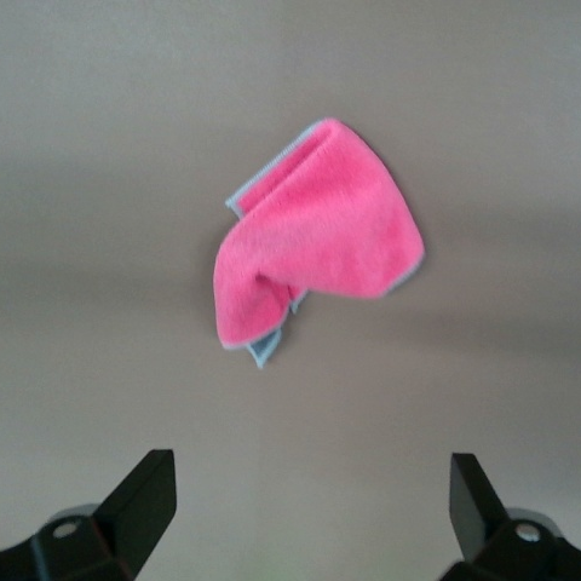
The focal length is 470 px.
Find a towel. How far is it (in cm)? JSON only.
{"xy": [327, 224], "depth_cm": 36.9}
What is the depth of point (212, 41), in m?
0.353
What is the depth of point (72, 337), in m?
0.449
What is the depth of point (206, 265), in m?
0.419
